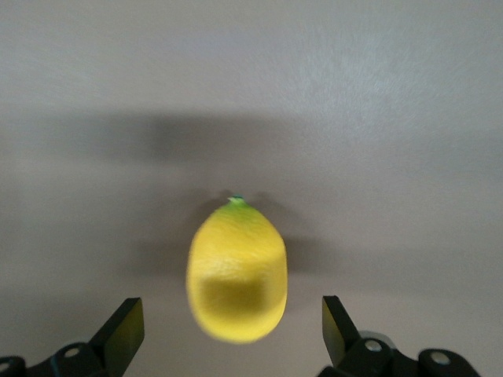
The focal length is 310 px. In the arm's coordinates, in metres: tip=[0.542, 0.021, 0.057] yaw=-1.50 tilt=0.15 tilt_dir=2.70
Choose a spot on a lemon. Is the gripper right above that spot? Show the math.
Lemon: pixel (236, 269)
Spot straight below the gripper: (234, 295)
Offset right in the image ≈ 0.001 m
Offset up in the image ≈ 0.015 m
Image right, in the arm's axes = (cos(yaw), sin(yaw)) = (cos(-1.50), sin(-1.50)) = (0.071, -0.997)
Image up, in the arm's axes = (-sin(yaw), cos(yaw)) = (0.997, 0.071)
Move = offset right × image right + offset up × image up = 0.001 × (0.071, -0.997) + 0.015 × (0.997, 0.071) = (0.015, 0.000) m
Goal = tip + move = (0.542, 0.021) + (0.015, 0.000) = (0.557, 0.021) m
Length of the move = √(0.015² + 0.000²) = 0.015 m
Lined up (within 0.02 m)? 0.015 < 0.02, so yes
